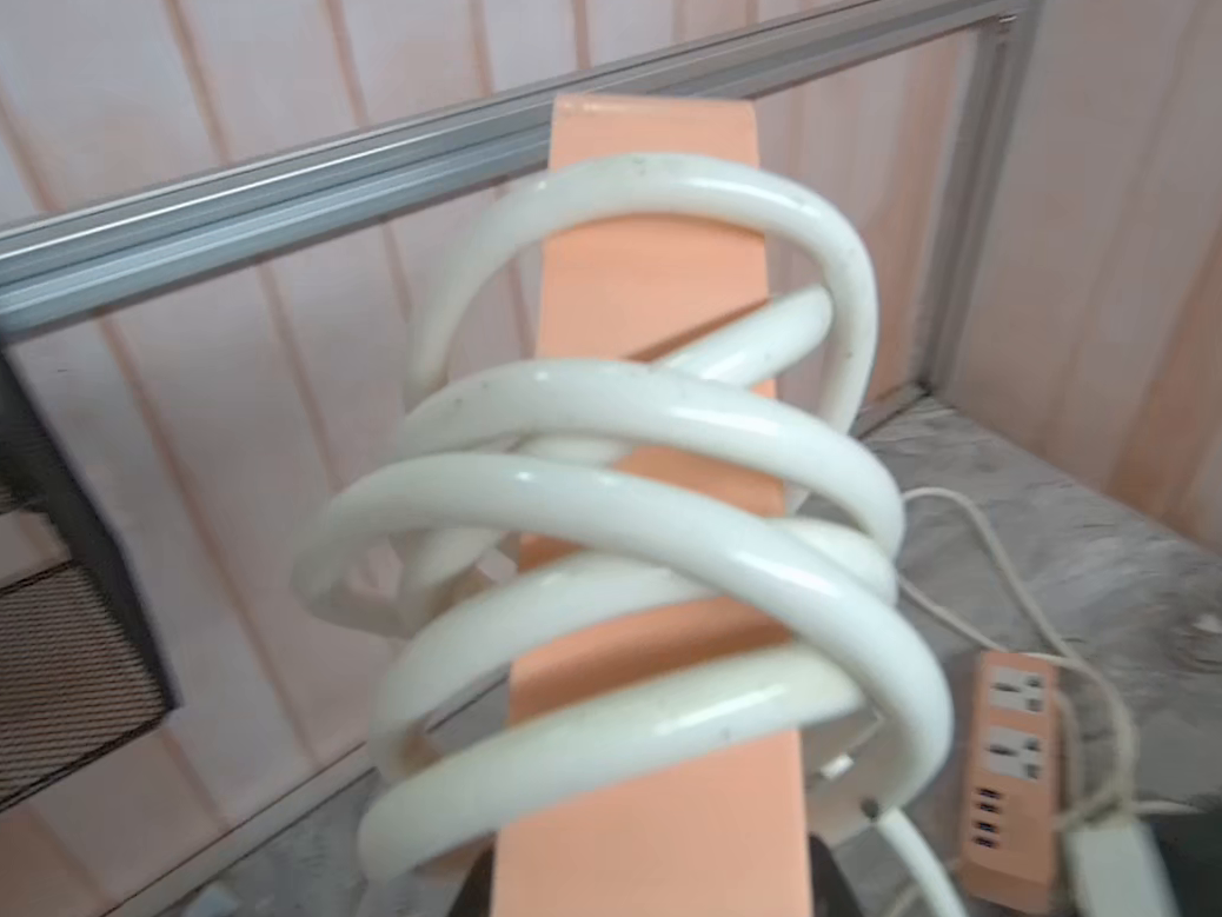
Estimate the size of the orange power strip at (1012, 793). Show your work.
True span ≈ 15.1 cm
Edge pixels: (1005, 906), (1022, 655)
Span in the image = √((1022 - 1005)² + (906 - 655)²) = 252 px
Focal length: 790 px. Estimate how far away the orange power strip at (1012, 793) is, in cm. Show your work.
Distance from the camera = focal length · true span / span in the image = 790 · 15.1 / 252 = 47.3 cm
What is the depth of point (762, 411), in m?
0.084
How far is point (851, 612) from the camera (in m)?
0.079
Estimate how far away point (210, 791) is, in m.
0.482
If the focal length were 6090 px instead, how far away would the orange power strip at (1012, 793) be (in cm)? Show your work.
Distance from the camera = focal length · true span / span in the image = 6090 · 15.1 / 252 = 364.9 cm
